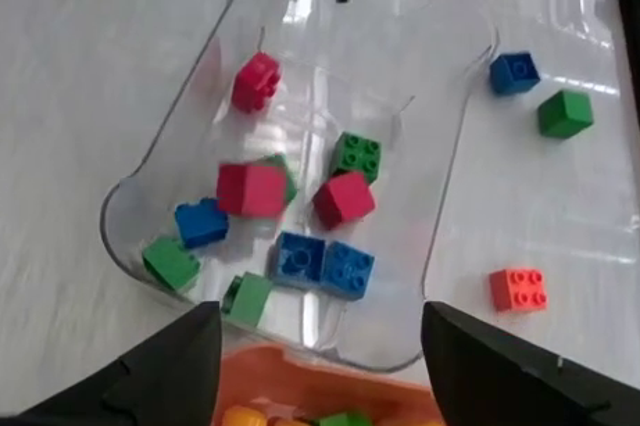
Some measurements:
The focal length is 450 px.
### How long is the small green block at (171, 264)? Use a full sentence.
At its longest, the small green block at (171, 264) measures roughly 0.035 metres.

### Of the green cube at (567, 110) and the small green block at (171, 264), which has the smaller depth? Use a full sentence.
Comparing the green cube at (567, 110) and the small green block at (171, 264), the smaller distance from the camera belongs to the small green block.

### Tell me how far into the scene the blue brick at (201, 221) sits, measured from the camera. Use a full sentence.
From the viewpoint of this photo, the blue brick at (201, 221) is 0.287 metres away.

### Check whether the width of the blue brick at (201, 221) is under 0.07 metres.
Yes.

### Quick check: width of the small green block at (171, 264)? Use a full sentence.
A gripper closing on the small green block at (171, 264) needs an opening of about 0.024 metres.

### Please estimate how far the blue brick at (201, 221) lies from the green cube at (567, 110). Use a full sentence.
The blue brick at (201, 221) and the green cube at (567, 110) sit about 0.336 metres from each other.

